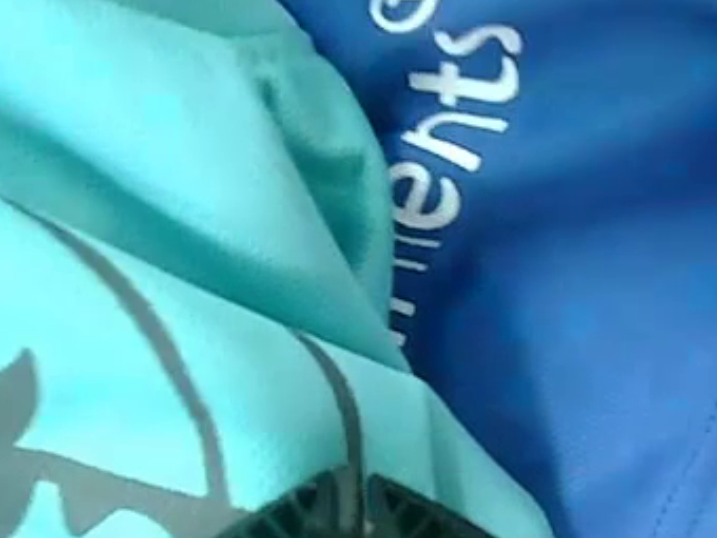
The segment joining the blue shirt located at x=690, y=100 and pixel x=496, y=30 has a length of 3 centimeters.
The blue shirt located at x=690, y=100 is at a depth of 14 centimeters.
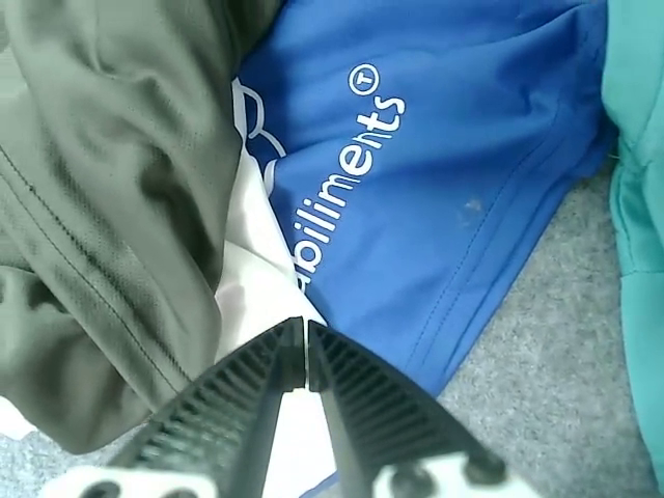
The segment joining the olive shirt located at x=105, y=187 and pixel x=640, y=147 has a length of 19 centimeters.
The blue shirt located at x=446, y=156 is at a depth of 19 centimeters.
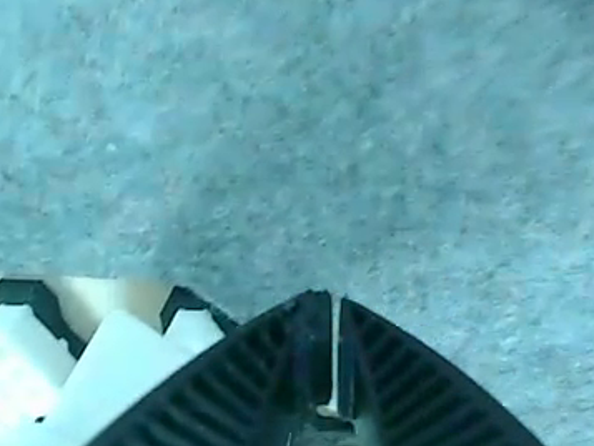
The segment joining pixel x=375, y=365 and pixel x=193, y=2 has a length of 11 centimeters.
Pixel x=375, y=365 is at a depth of 11 centimeters.
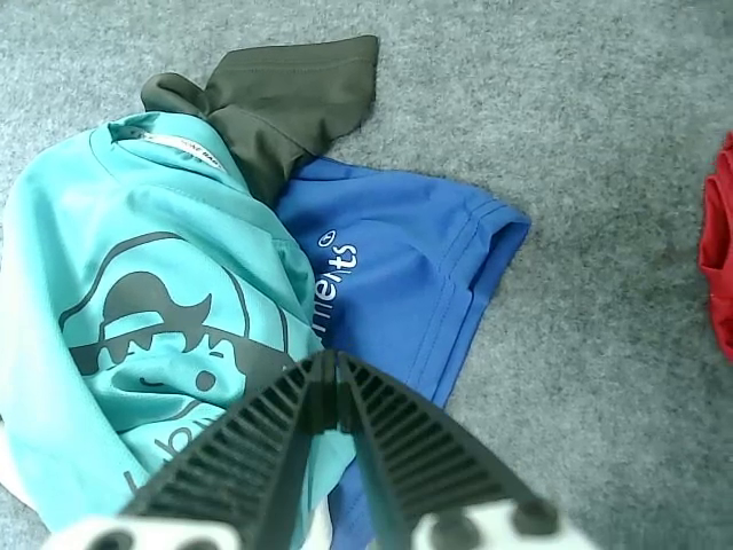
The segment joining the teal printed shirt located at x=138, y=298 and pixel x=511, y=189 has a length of 21 centimeters.
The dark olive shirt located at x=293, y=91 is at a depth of 33 centimeters.
